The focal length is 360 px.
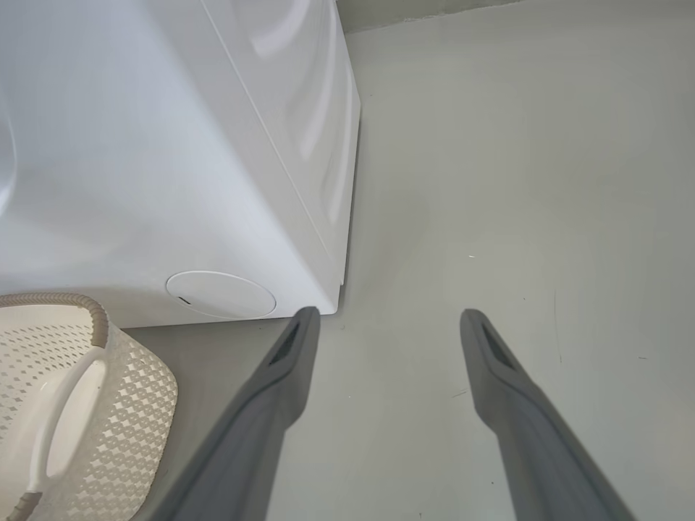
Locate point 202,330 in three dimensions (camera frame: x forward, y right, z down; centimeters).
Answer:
(43.5, -17.1, 8.4)

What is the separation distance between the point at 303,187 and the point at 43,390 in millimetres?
455

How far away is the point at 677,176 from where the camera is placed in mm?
358

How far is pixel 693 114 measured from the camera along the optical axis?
15.49 inches

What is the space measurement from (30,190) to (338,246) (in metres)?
0.25

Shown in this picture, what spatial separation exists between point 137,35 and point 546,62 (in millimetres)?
588

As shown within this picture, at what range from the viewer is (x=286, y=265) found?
29.0 centimetres

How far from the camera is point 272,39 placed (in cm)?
26.2

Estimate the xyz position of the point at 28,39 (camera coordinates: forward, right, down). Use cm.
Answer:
(15.6, -13.9, -9.7)

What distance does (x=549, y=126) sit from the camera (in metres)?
0.45

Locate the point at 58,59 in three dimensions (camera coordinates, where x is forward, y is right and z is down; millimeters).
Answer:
(163, -131, -91)

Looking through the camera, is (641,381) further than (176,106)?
Yes

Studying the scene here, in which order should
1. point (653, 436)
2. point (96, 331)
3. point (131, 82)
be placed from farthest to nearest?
point (96, 331) → point (653, 436) → point (131, 82)

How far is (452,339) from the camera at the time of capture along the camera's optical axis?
33.8 cm

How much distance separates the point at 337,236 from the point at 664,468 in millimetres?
343

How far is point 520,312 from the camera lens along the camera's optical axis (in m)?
0.33

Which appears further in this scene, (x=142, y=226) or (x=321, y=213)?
(x=321, y=213)

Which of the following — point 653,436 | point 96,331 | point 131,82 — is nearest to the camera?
point 131,82

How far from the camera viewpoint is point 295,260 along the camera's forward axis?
11.18 inches

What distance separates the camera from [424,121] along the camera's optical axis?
52.7cm

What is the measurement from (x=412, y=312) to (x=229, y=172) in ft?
0.77

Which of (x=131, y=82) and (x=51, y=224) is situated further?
(x=51, y=224)

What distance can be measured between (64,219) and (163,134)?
13.9cm
